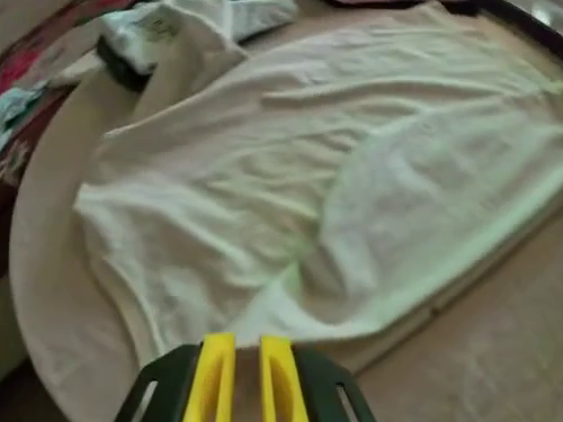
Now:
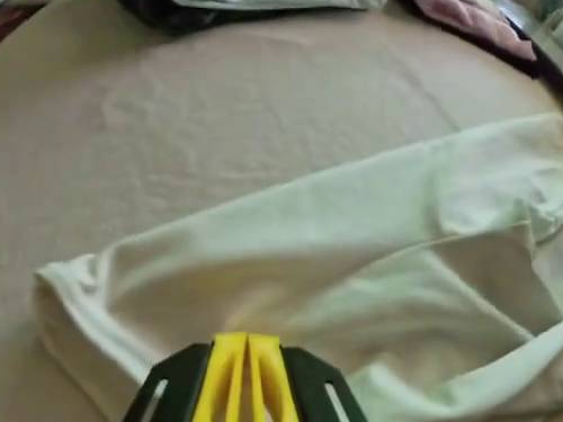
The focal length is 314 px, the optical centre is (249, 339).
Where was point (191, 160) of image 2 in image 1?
[164, 165]
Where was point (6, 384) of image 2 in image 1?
[68, 300]
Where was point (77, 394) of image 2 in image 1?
[103, 296]
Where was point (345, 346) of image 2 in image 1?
[251, 241]
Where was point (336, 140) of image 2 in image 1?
[253, 125]
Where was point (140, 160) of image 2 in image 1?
[138, 173]
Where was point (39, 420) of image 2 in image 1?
[83, 314]
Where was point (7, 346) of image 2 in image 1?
[71, 280]
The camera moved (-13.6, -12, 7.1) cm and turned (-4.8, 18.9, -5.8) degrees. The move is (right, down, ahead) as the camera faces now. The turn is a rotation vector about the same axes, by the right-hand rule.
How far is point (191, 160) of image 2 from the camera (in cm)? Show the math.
In image 1: (164, 165)
Lens distortion: too large to triangulate
Estimated depth ≈ 19.5 cm
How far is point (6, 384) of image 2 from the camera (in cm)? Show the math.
In image 1: (68, 300)
Lens distortion: too large to triangulate
Estimated depth ≈ 16.1 cm
